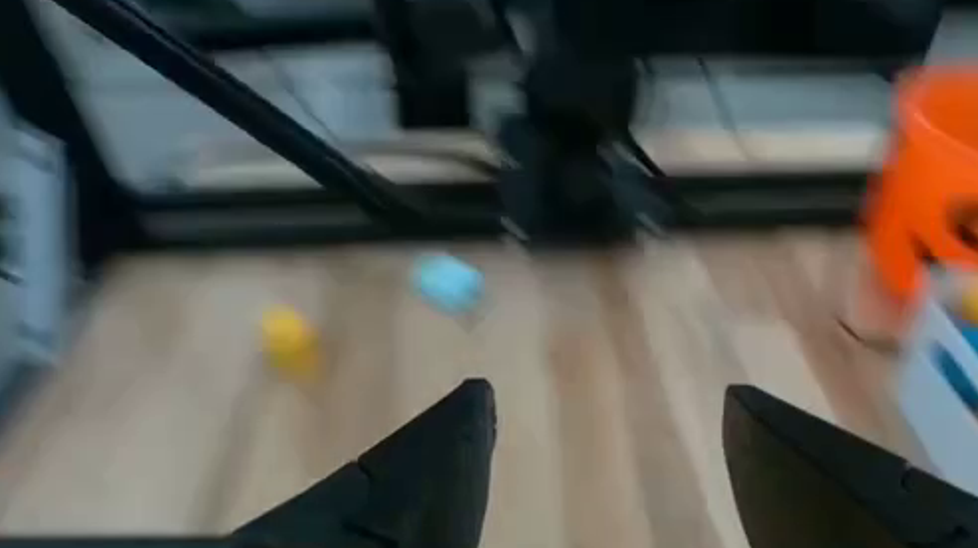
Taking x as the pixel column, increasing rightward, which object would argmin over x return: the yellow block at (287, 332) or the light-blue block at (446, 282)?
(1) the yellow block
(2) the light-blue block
1
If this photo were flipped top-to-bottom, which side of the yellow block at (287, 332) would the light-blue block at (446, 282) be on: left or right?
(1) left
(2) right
2
